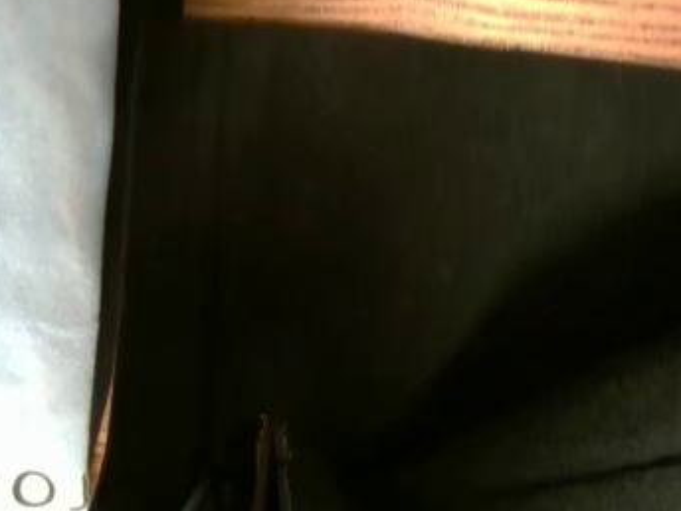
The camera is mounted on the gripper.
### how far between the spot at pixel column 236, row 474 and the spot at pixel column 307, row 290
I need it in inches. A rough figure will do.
5

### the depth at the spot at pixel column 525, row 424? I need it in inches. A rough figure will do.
8

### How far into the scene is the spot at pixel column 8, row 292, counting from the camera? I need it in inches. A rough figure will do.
7

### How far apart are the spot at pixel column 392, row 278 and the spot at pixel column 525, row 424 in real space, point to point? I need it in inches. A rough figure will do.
3

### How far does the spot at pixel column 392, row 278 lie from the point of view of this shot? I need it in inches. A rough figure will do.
7

